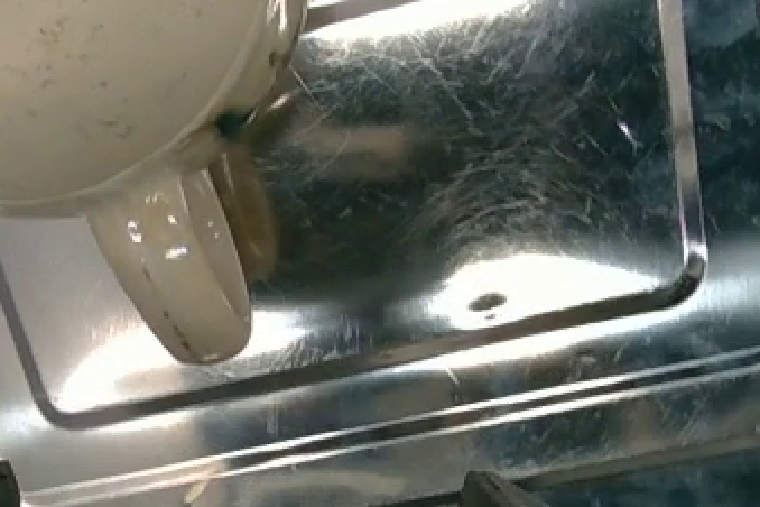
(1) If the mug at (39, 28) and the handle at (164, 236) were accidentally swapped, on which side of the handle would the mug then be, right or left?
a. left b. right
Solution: b. right
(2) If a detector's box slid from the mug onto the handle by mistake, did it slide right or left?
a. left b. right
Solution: b. right
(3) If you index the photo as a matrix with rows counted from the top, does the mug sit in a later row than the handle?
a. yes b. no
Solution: b. no
